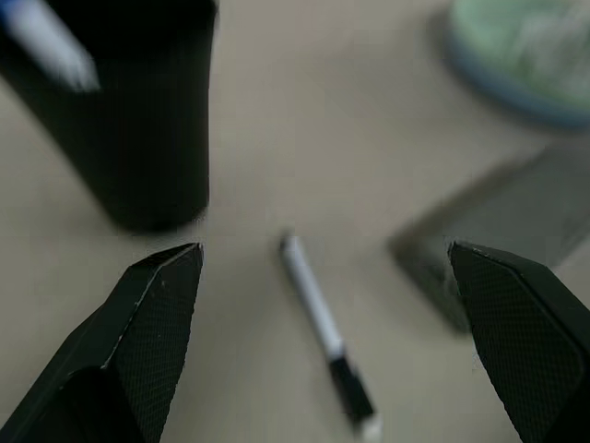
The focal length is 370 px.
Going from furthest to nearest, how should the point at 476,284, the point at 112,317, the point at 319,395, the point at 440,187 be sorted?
the point at 440,187, the point at 319,395, the point at 476,284, the point at 112,317

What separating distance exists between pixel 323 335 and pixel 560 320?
5.23 inches

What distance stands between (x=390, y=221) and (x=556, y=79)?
18.5cm

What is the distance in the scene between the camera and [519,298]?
7.1cm

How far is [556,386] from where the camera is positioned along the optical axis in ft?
0.201

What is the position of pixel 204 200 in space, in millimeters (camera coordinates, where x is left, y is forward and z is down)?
(52, 210, -13)

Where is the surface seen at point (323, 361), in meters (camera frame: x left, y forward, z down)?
(-0.014, 0.181, 0.068)

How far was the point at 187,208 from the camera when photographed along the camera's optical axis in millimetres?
200

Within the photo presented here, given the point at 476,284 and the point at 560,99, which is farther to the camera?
the point at 560,99

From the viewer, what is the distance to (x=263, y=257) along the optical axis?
0.207 m

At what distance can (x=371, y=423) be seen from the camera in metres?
0.164

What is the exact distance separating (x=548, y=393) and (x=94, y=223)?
0.683 feet

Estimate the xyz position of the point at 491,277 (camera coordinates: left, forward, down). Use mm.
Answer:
(-44, 81, 12)

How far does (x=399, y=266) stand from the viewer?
218mm

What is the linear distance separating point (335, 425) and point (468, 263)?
0.112 metres

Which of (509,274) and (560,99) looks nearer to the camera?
(509,274)

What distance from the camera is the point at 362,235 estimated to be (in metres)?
0.226

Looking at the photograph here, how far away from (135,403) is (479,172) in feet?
0.901

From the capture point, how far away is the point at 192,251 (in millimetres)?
96

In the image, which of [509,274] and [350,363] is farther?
[350,363]

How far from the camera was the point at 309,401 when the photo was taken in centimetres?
16.8

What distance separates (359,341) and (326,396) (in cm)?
3.3

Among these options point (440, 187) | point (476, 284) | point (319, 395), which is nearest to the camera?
point (476, 284)
